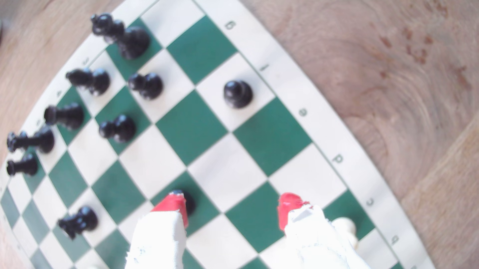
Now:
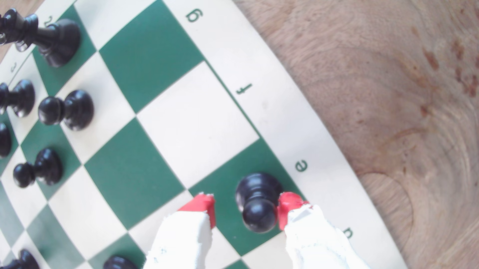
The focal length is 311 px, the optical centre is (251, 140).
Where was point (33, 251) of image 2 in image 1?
[95, 205]
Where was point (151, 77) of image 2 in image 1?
[204, 63]
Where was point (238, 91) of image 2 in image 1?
[260, 69]
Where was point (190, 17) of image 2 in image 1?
[228, 26]
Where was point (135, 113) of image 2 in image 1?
[195, 86]
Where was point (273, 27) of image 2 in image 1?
[279, 30]
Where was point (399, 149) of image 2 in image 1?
[367, 100]
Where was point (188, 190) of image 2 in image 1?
[232, 132]
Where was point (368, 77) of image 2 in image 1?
[341, 56]
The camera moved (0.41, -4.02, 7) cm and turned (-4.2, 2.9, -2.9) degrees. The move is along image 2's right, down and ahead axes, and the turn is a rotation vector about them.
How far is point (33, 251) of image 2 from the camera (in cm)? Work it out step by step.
Same point in image 1: (95, 205)
Lens distortion: too large to triangulate
Depth ≈ 12.9 cm
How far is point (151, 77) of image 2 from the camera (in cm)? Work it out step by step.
Same point in image 1: (204, 63)
Lens distortion: too large to triangulate
Depth ≈ 11.9 cm
